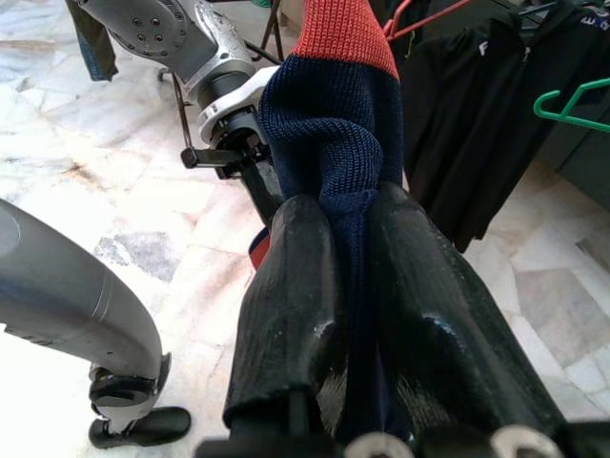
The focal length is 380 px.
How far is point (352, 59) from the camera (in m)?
0.081
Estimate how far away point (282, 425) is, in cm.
6.2
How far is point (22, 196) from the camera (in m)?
1.032
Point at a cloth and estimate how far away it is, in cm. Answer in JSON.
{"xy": [473, 83], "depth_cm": 61.8}
